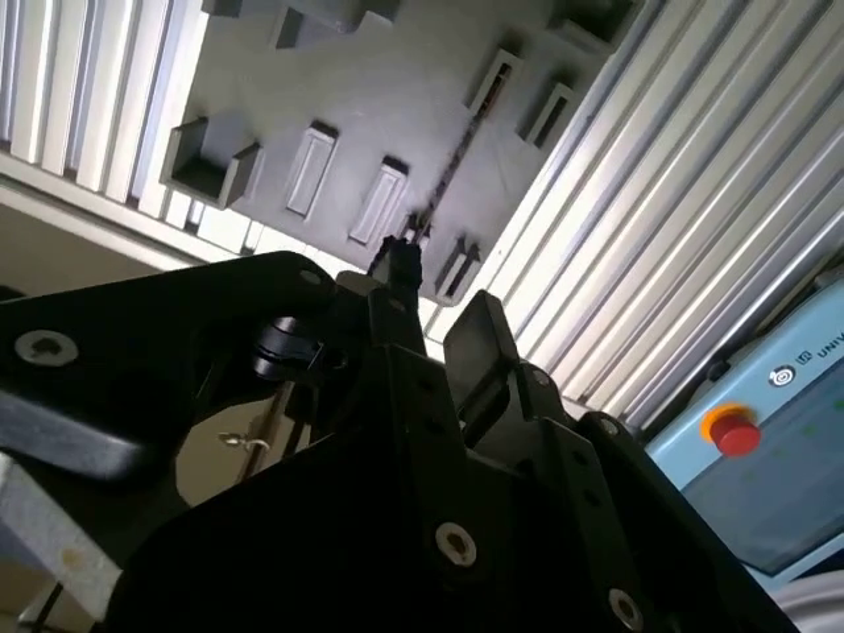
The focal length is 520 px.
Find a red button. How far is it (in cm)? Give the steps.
Position in the image: (733, 431)
Opposite edges: (720, 418), (749, 452)
Apparent span = sqrt((749 - 720)^2 + (452 - 418)^2) = 45 px
Actual span: about 3.0 cm
Distance from the camera = focal length * actual span / apparent span = 520 * 3.0 / 45 = 34.7 cm
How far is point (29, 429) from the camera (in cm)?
6.2
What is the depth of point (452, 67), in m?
0.293
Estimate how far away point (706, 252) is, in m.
0.351
